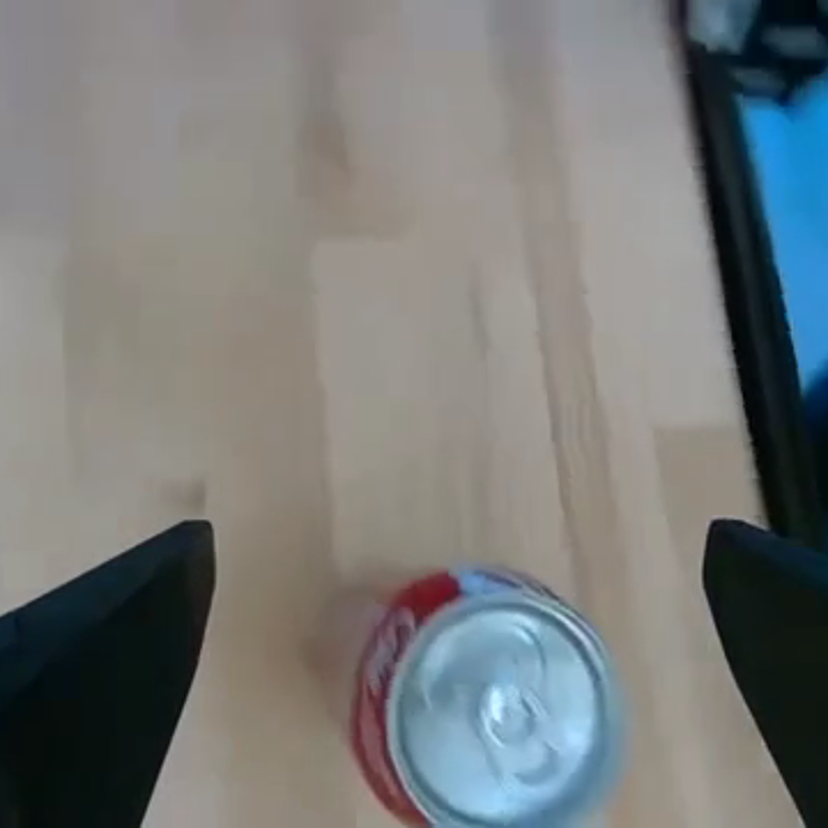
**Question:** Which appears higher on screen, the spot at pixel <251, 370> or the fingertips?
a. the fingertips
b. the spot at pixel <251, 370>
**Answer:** b

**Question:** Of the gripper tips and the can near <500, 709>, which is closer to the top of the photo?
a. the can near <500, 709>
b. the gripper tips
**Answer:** b

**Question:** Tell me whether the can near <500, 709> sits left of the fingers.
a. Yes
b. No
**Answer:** b

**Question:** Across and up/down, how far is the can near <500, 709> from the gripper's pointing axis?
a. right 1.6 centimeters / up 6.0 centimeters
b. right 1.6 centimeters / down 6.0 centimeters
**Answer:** b

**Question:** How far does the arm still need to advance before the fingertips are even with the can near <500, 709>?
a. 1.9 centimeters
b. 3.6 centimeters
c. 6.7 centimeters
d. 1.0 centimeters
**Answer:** b

